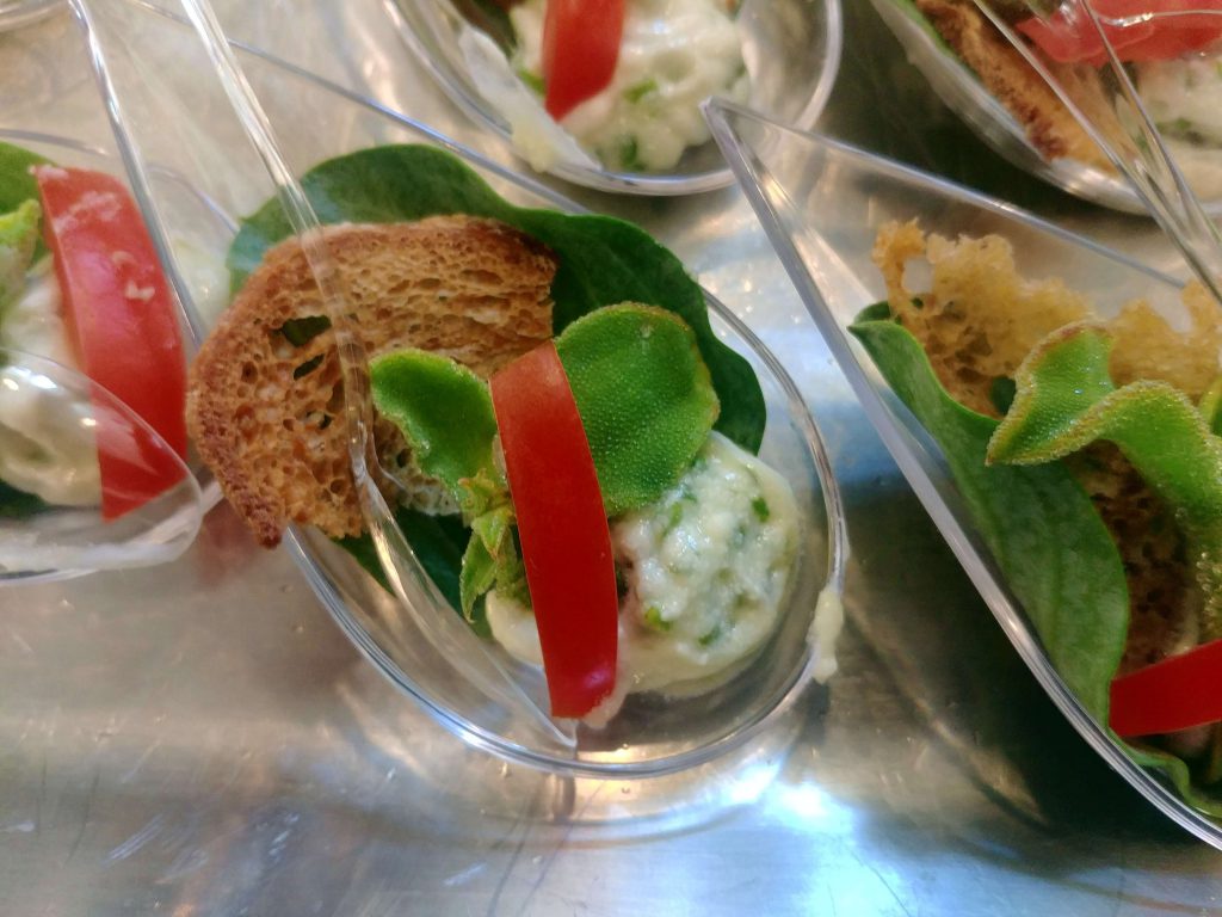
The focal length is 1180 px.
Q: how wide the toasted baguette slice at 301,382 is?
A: 2.3 cm
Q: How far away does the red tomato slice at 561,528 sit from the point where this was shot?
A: 8.2 cm
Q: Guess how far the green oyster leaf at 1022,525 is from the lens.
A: 8.5 cm
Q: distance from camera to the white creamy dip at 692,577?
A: 8.6 cm
